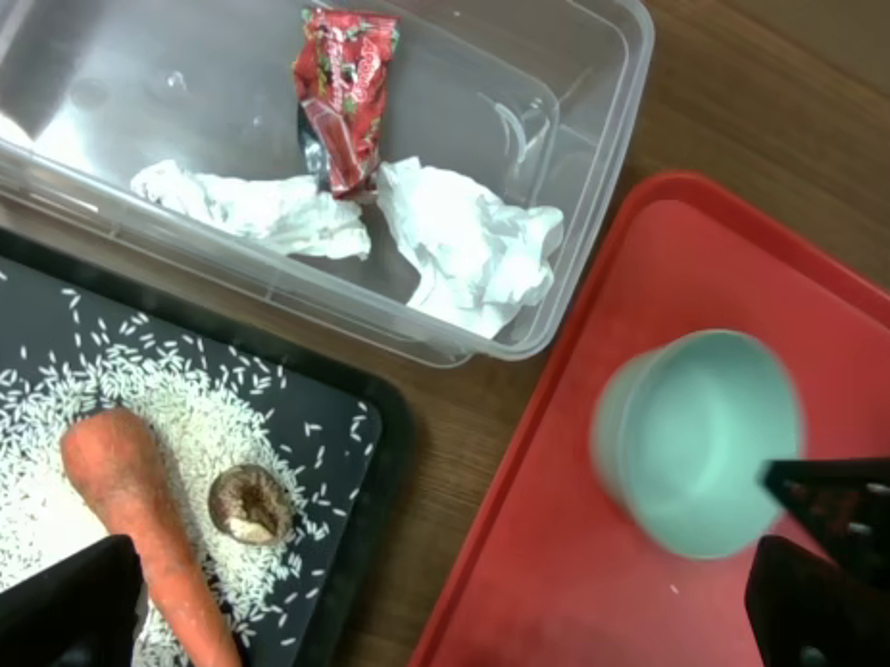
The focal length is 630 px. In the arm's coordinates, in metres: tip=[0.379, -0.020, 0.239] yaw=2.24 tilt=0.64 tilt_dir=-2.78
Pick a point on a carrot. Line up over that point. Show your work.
Carrot: pixel (110, 454)
Spot straight below the gripper: (346, 476)
Offset right in the image ~ -0.107 m
Offset up in the image ~ 0.012 m
Image right, in the arm's axes = (cos(yaw), sin(yaw)) = (cos(2.24), sin(2.24)) = (-0.620, 0.784)
Image up, in the arm's axes = (-sin(yaw), cos(yaw)) = (-0.784, -0.620)
Move = offset right * image right + offset up * image up = -0.107 * (-0.620, 0.784) + 0.012 * (-0.784, -0.620) = (0.057, -0.091) m
Goal = tip + move = (0.379, -0.020) + (0.057, -0.091) = (0.436, -0.111) m
Length of the move = sqrt(0.057**2 + (-0.091)**2) = 0.107 m
Lined up before the move (within 0.02 m)? 0.107 >= 0.02, so no
